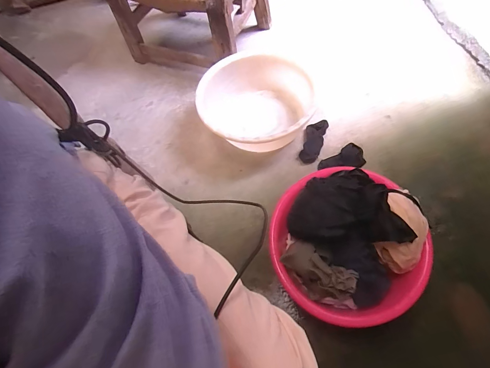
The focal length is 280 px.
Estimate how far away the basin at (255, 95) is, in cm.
87.7
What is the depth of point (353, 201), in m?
0.544
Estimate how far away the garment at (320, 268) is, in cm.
59.0
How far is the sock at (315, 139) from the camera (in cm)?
88.3
